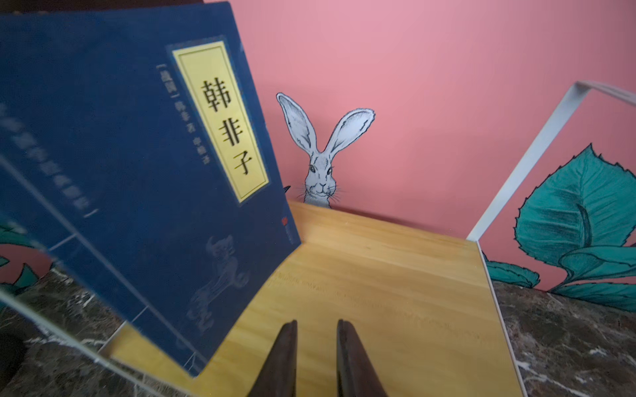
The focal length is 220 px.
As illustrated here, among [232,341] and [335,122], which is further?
[335,122]

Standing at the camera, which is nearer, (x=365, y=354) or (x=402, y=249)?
(x=365, y=354)

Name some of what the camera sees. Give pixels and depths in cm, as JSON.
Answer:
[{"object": "shelf", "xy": [379, 292], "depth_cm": 20.0}, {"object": "wall", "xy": [448, 85], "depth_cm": 31.0}]

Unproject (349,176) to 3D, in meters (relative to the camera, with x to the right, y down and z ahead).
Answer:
(0.066, -0.053, 0.428)

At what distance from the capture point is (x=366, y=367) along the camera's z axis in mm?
65

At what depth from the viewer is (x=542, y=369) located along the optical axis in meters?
0.34

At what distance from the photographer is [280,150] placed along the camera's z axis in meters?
0.43

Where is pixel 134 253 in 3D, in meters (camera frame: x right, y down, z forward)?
(-0.090, 0.022, 0.111)

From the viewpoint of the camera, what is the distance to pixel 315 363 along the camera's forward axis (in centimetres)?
15.9

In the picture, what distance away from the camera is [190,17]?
11.5 centimetres

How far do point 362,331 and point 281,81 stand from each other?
1.156 ft

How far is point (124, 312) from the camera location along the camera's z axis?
0.11 metres

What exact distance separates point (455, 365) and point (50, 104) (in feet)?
0.85

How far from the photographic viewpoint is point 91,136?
0.307ft

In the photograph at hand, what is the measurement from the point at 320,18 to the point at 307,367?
0.38 meters

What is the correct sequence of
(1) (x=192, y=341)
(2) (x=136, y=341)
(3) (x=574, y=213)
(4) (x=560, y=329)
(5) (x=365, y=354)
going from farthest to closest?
1. (4) (x=560, y=329)
2. (3) (x=574, y=213)
3. (2) (x=136, y=341)
4. (1) (x=192, y=341)
5. (5) (x=365, y=354)

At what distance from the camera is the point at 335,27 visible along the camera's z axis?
0.31 m

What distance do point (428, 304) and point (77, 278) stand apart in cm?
22.9
